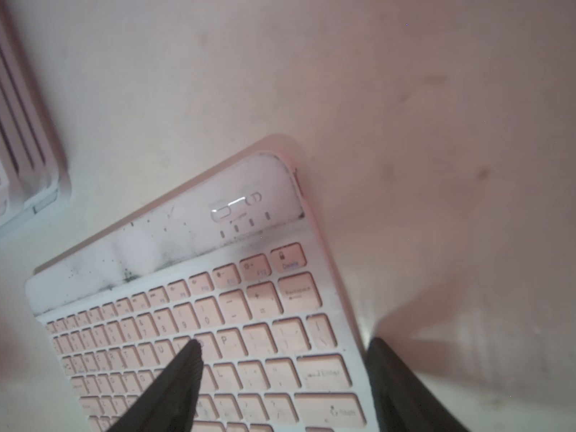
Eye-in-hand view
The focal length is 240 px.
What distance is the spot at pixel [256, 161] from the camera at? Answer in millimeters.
Looks like 100 millimeters.
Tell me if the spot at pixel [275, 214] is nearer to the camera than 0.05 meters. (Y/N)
N.
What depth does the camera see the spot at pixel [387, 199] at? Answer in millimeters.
About 86 millimeters from the camera.
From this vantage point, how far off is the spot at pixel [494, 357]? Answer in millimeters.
Maybe 84 millimeters.
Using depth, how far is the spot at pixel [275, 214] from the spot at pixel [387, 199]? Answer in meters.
Looks like 0.044 meters.
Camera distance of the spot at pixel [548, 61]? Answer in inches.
Its depth is about 2.6 inches.
